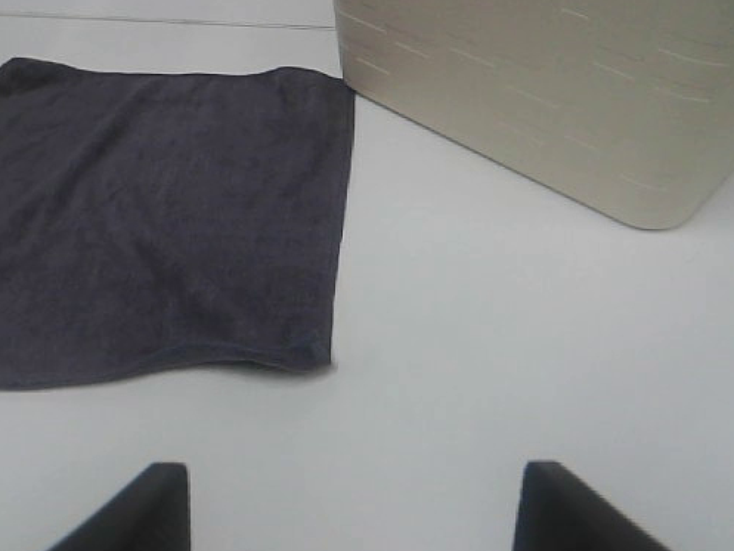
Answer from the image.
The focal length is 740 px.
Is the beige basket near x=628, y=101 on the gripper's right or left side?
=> Right.
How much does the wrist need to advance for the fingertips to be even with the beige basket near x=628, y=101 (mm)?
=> Roughly 363 millimeters.
